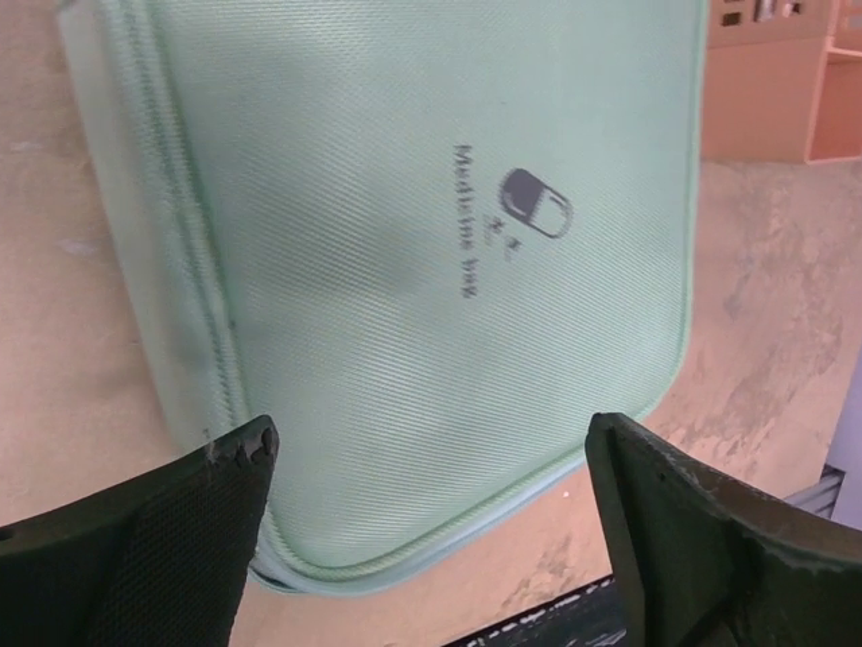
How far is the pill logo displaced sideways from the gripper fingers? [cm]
right: 3.0 centimeters

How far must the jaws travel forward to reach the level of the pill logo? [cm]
roughly 9.5 centimeters

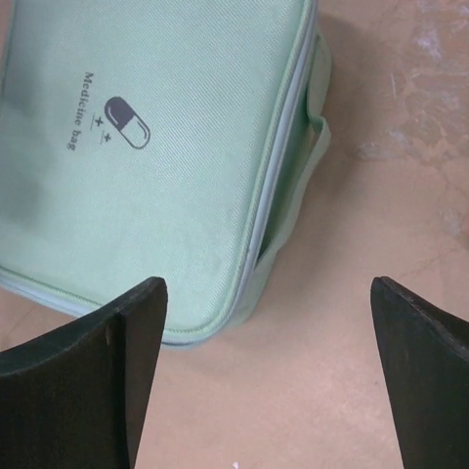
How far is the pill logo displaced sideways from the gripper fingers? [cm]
left: 9.3 centimeters

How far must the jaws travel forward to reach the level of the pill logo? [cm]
roughly 14.7 centimeters

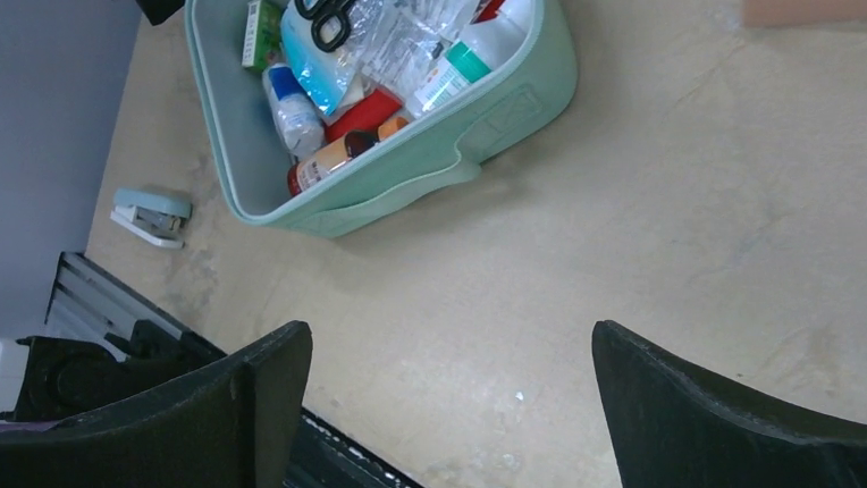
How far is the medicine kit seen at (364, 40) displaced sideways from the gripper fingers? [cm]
left: 6.3 centimeters

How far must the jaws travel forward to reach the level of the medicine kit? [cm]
roughly 27.0 centimeters

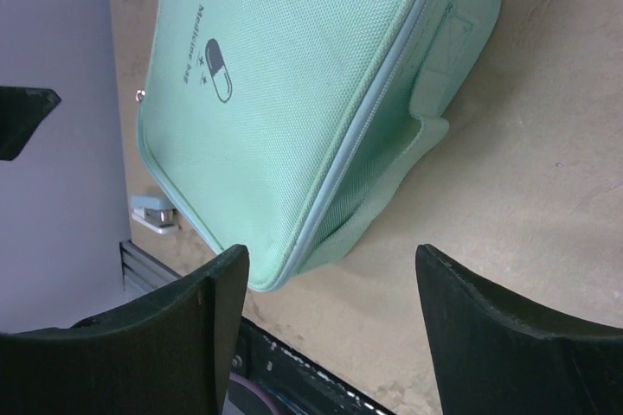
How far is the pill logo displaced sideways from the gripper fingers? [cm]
left: 7.3 centimeters

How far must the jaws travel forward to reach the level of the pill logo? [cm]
roughly 13.7 centimeters

